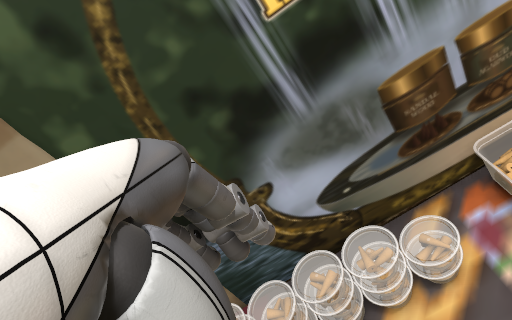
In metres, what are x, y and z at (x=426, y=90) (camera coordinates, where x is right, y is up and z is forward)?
(0.205, 0.084, 0.460)

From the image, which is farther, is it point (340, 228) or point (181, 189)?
point (340, 228)

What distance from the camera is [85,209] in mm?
76

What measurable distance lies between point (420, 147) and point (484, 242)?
0.465ft

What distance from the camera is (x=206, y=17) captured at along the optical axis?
358 millimetres

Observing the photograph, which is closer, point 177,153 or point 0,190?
point 0,190

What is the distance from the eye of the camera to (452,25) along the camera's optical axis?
0.418m

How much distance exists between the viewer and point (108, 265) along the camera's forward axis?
0.076m

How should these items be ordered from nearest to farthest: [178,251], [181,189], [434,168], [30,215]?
[30,215] → [178,251] → [181,189] → [434,168]

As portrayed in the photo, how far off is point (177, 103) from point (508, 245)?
428mm

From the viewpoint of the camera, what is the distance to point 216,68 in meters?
0.388

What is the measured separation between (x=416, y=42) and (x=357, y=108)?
0.094 m

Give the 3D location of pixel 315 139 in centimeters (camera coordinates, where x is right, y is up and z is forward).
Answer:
(7.2, 2.5, 46.5)

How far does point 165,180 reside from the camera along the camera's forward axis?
0.363 feet

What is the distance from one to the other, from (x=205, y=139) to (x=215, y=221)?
0.860ft

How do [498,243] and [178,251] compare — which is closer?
[178,251]

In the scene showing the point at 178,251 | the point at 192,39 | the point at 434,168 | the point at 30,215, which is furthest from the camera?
the point at 434,168

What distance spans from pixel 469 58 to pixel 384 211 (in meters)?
0.237

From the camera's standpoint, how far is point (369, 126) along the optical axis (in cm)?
47.1

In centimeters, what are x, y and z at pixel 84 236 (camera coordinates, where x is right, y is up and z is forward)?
(-3.2, -1.4, 7.2)

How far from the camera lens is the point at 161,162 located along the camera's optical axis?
11.4 cm

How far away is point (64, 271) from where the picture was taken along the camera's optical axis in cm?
6.5

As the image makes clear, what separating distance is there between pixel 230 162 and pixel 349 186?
6.87 inches
